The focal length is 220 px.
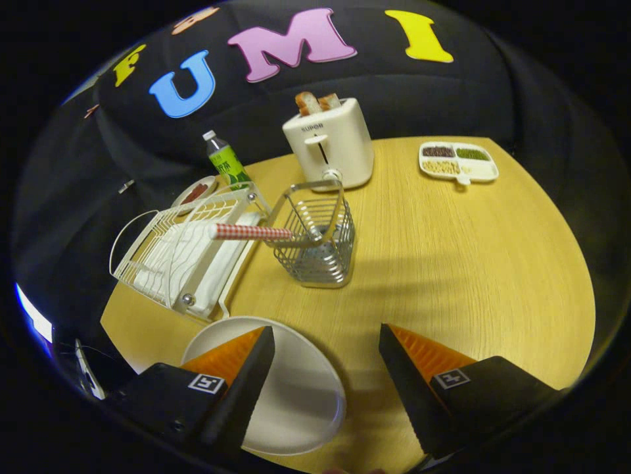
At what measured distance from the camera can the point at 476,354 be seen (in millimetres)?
129

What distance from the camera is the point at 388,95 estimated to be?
47.6 cm

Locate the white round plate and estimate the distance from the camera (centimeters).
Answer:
(296, 395), 15.9 centimeters

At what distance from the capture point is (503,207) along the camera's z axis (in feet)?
0.768

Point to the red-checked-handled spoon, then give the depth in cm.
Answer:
(253, 232), 18.9 cm

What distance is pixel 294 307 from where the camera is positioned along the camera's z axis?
247 millimetres

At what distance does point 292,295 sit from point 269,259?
0.281 feet

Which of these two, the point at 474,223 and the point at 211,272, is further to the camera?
the point at 211,272

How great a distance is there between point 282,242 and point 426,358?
0.168 m

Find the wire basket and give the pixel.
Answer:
(317, 247)

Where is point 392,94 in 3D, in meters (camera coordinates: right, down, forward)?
(0.214, -0.486, 0.469)

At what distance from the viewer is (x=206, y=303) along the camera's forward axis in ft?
0.945

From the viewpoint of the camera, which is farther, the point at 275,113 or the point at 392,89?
the point at 275,113

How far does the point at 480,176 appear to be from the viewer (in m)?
0.282

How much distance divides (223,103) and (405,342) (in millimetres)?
816

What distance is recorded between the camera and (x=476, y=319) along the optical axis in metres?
0.155

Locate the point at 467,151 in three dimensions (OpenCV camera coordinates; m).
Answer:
(0.324, -0.221, 0.347)

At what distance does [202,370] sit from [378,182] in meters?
0.395

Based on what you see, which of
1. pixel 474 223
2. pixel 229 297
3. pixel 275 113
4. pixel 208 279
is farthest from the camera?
pixel 275 113

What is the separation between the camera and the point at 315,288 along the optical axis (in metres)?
0.256
